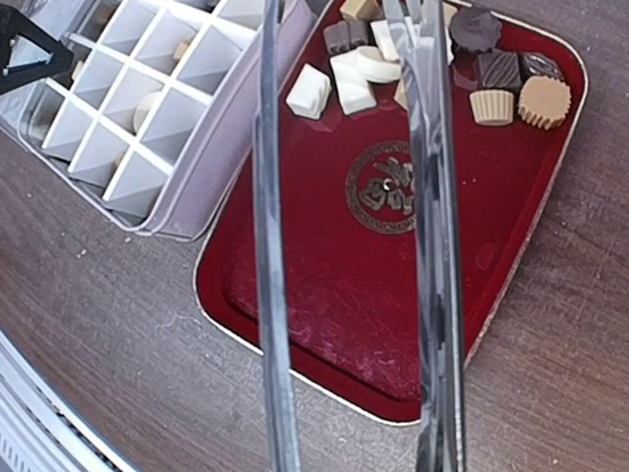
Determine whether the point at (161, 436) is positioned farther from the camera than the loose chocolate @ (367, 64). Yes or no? yes
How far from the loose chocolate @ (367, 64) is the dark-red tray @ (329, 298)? 13.8 centimeters
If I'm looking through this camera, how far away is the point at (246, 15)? 26.2 centimeters
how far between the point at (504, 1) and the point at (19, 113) 44.7 centimeters
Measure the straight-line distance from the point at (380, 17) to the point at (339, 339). 19.7 centimeters
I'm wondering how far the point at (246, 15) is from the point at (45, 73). 16.6 centimeters
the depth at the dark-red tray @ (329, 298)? 26.2 centimeters
